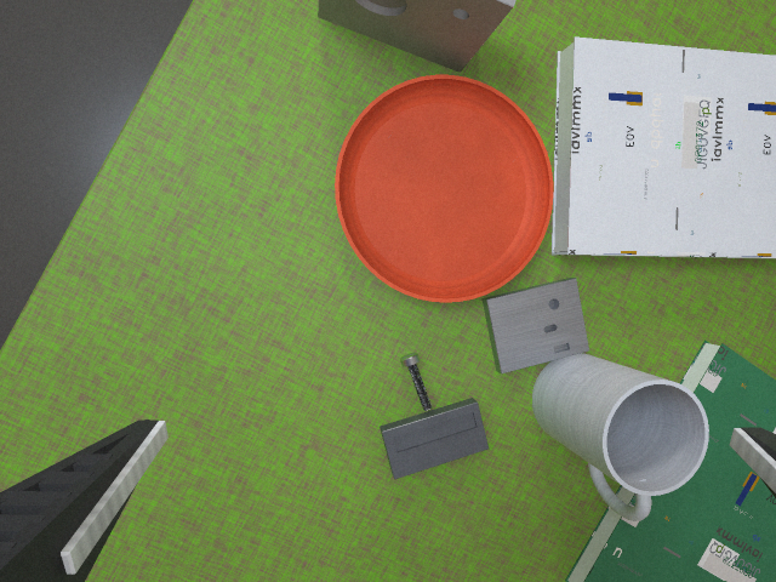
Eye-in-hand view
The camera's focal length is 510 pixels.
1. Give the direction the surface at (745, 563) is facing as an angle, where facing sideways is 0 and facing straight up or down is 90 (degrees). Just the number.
90
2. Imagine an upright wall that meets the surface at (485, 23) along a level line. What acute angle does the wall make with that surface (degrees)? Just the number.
0
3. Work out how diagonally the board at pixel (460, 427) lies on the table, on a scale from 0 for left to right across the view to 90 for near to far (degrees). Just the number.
14
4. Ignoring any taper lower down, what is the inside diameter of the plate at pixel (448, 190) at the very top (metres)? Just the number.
0.17
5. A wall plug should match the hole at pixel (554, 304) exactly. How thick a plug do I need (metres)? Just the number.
0.01
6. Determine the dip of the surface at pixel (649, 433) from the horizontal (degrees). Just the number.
90
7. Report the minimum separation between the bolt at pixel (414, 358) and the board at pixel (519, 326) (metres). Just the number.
0.06
